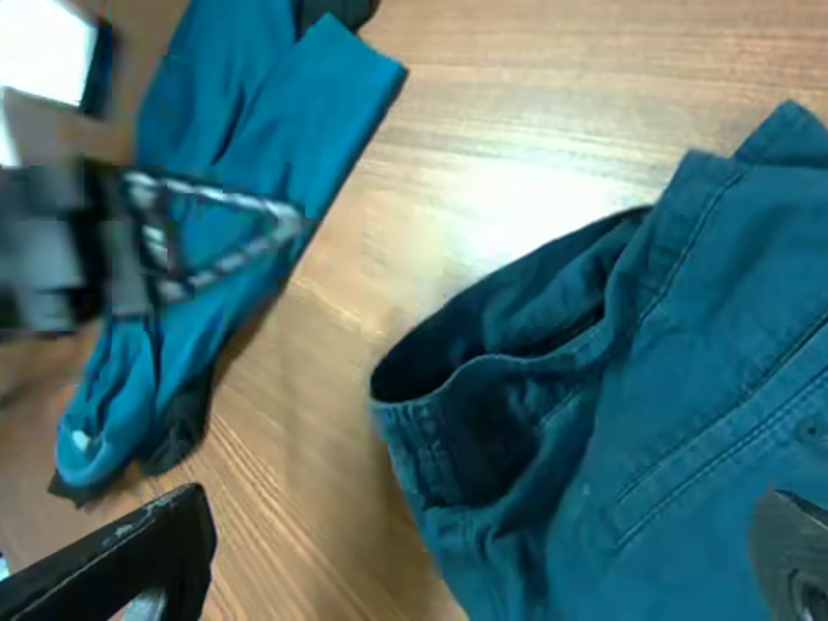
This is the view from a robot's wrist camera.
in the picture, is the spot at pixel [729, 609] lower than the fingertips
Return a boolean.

true

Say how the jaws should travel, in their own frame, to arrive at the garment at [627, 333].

57 millimeters right / 39 millimeters down / 144 millimeters forward

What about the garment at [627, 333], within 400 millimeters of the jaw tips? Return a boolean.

true

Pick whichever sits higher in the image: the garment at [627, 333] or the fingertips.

the garment at [627, 333]

